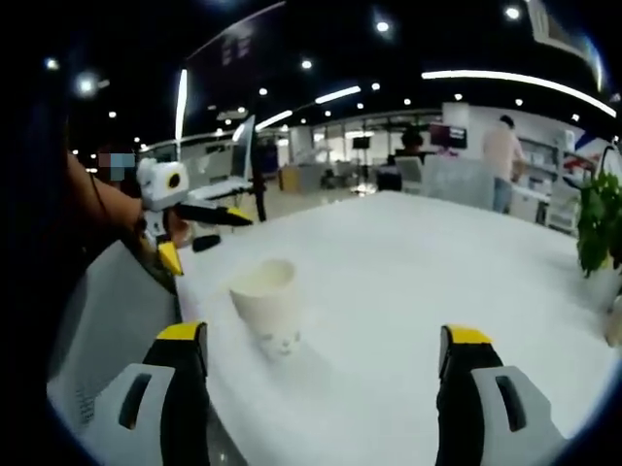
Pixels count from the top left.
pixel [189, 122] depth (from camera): 418.9 cm
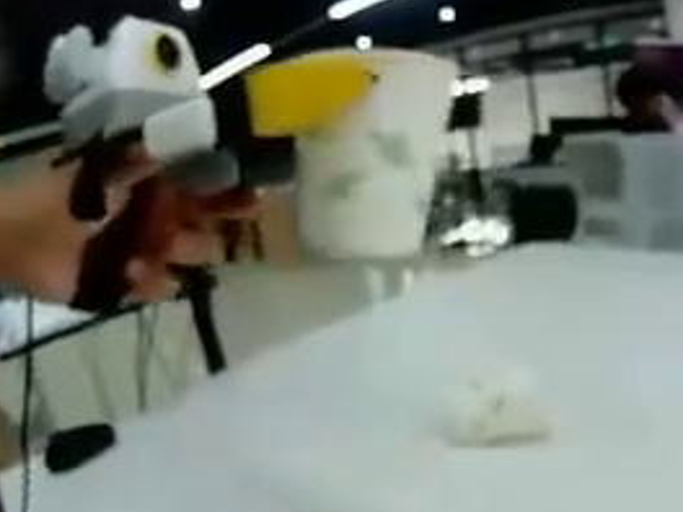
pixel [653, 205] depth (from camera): 104.5 cm
